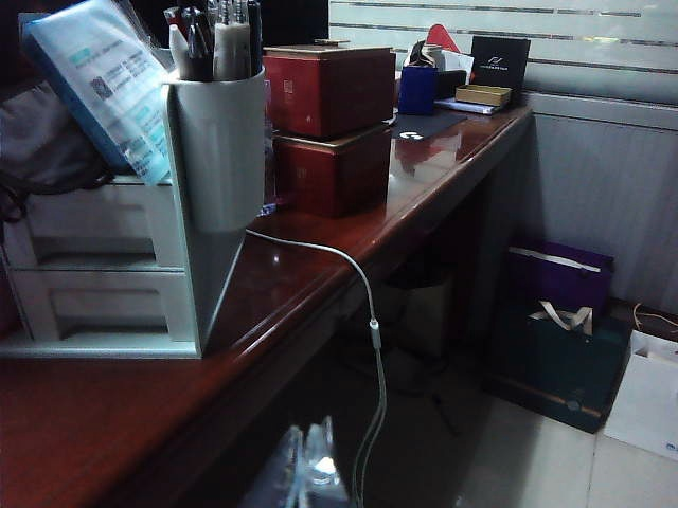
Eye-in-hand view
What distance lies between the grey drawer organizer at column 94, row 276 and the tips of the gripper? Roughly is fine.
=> The fingertips are 0.28 metres from the grey drawer organizer at column 94, row 276.
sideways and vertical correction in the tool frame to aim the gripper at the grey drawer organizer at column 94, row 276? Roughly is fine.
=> The in-plane displacement from the gripper axis to the grey drawer organizer at column 94, row 276 amounts to 0.16 metres left and 0.10 metres down.
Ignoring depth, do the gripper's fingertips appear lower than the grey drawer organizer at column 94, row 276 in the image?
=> Yes.
